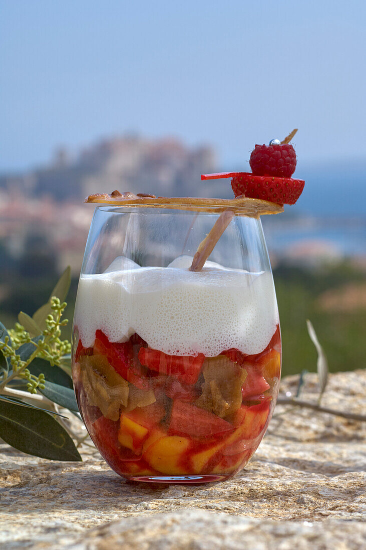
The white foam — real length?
0.079 metres
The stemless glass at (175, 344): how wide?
0.083 metres
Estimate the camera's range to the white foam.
0.345 metres
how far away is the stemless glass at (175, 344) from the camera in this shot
0.343 metres
